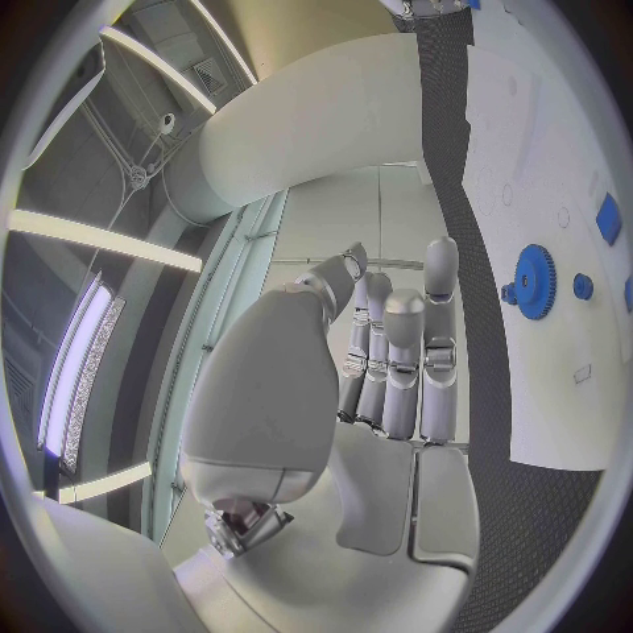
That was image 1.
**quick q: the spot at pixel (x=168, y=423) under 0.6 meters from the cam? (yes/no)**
No

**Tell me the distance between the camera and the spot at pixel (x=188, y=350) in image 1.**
1.65 meters

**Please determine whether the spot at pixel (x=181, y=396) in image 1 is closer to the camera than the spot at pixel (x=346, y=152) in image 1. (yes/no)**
No

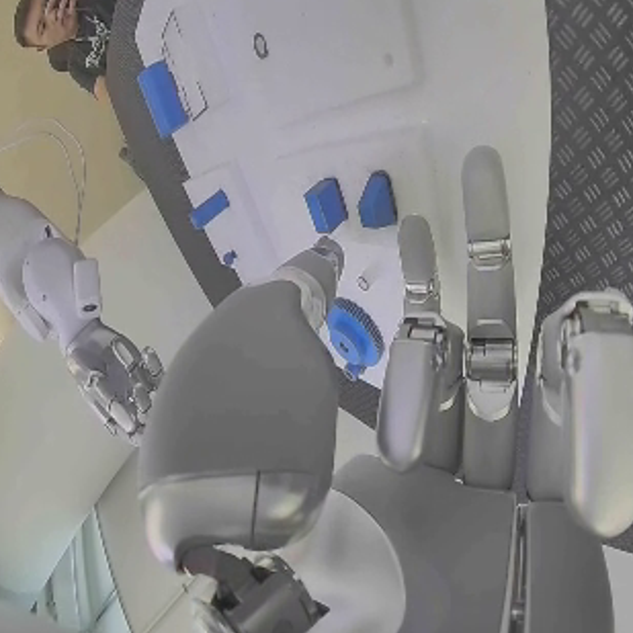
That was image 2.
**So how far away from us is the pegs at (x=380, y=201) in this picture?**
0.12 meters

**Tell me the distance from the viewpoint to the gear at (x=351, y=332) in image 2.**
0.23 meters

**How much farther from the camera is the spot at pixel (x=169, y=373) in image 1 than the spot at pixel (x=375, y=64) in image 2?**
1.43 meters

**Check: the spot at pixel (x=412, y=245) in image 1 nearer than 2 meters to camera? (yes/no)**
Yes

